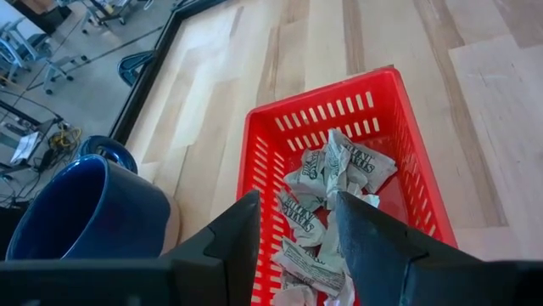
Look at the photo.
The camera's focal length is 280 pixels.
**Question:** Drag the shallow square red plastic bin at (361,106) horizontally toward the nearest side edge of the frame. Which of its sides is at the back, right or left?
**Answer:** left

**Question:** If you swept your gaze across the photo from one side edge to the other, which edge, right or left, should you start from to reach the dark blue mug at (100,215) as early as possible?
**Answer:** left

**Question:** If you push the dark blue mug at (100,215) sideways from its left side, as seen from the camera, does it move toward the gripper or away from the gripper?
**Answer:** toward the gripper

